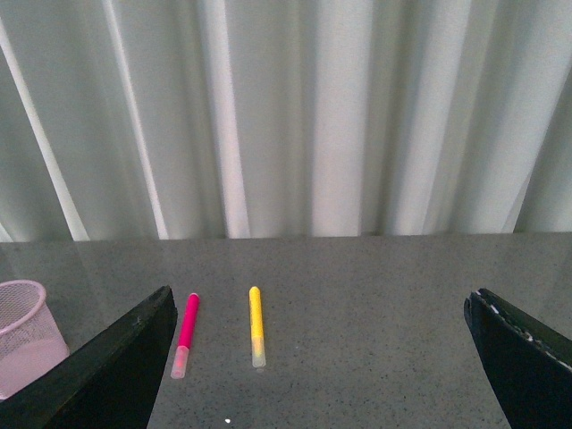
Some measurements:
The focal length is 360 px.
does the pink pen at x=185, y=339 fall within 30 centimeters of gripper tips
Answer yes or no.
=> No
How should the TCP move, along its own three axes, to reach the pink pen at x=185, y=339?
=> Left: 13.5 centimeters, down: 28.2 centimeters and forward: 23.2 centimeters
